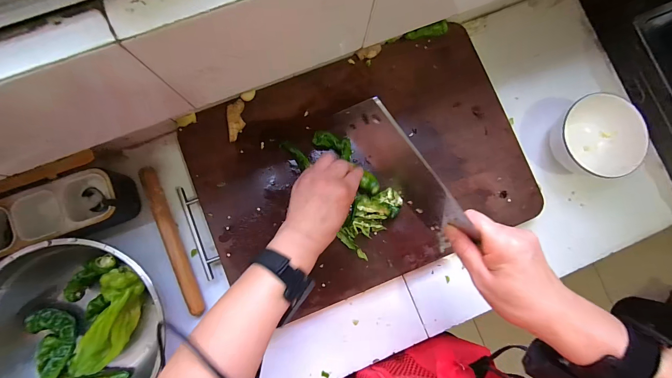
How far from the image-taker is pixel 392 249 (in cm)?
43.6

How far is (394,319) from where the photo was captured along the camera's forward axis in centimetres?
46.5

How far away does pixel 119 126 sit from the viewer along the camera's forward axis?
1.513 ft

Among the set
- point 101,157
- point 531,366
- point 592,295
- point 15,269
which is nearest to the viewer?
point 531,366

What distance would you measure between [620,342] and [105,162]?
0.669 metres

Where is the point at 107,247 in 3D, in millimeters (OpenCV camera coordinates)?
(-300, 77, 382)

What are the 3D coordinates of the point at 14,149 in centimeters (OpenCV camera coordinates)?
(-37.7, -4.6, 34.1)

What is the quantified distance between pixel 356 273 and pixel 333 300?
55 millimetres

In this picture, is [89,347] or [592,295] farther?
[592,295]

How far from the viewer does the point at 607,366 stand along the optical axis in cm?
22.8

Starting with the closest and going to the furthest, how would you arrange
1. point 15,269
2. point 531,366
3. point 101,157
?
point 531,366
point 15,269
point 101,157

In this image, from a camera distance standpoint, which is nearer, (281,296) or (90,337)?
(281,296)

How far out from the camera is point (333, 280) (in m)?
0.432

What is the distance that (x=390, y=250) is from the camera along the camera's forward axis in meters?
0.436

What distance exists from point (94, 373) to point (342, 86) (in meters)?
0.557

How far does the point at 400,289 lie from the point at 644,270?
1755 millimetres

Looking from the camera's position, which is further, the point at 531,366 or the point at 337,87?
the point at 337,87

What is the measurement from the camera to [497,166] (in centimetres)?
46.0

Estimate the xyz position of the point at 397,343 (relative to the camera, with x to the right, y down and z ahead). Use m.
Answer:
(0.098, 0.246, 0.463)

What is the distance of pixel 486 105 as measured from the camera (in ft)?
1.532

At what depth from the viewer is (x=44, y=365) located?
398mm

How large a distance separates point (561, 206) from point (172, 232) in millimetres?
645

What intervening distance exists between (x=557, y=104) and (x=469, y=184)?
20.7 centimetres
